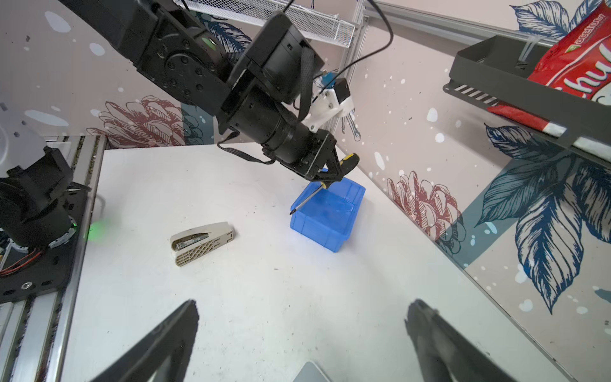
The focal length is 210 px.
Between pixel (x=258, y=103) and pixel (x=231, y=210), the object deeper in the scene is pixel (x=231, y=210).
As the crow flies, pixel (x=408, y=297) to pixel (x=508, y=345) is 0.196 metres.
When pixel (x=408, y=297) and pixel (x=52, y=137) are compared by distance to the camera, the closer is pixel (x=408, y=297).
